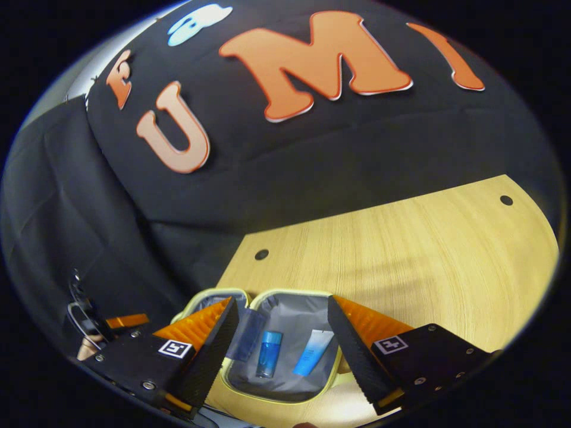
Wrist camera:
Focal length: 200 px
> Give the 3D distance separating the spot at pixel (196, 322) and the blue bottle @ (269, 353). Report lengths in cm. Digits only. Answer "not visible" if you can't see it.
30.1
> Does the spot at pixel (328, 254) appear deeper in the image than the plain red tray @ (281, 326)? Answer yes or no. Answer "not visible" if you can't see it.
not visible
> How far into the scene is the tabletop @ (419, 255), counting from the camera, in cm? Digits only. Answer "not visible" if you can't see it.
35.5
